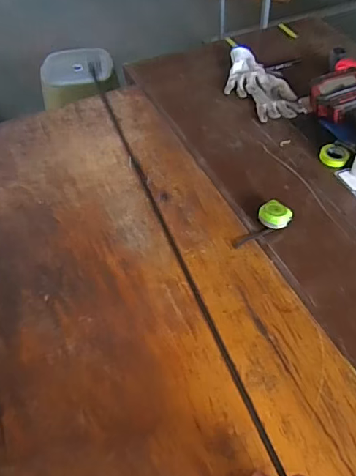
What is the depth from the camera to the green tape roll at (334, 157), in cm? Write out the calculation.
Edges: (318, 156), (350, 156)
Actual size across the view ≈ 7.3 cm
Size in pixels = 350 − 318 = 32 px
Focal length ≈ 450 px
Depth = focal length × actual size ÷ size in pixels = 450 × 7.3 ÷ 32 = 102.7 cm
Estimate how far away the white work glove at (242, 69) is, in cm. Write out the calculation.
Edges: (248, 48), (241, 98)
Actual size across the view ≈ 13.8 cm
Size in pixels = √((248 − 241)² + (98 − 48)²) = 50 px
Depth = focal length × actual size ÷ size in pixels = 450 × 13.8 ÷ 50 = 124.2 cm
